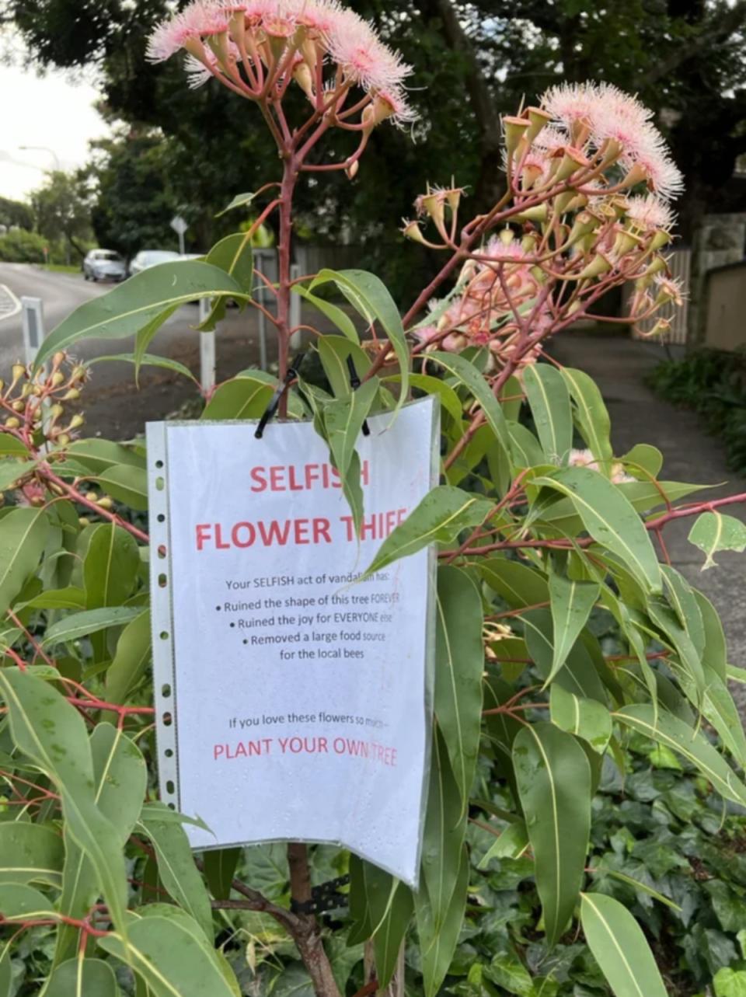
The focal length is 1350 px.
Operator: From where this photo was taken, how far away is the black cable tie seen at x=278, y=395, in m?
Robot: Roughly 0.960 meters.
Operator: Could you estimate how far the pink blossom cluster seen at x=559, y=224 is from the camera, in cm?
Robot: Roughly 98.5 centimeters.
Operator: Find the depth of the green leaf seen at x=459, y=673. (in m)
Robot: Roughly 0.948 meters.
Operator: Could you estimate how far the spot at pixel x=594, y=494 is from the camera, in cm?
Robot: Roughly 87.9 centimeters.
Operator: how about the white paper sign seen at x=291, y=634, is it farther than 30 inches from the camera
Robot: Yes.
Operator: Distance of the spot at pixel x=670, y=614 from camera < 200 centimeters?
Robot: Yes.
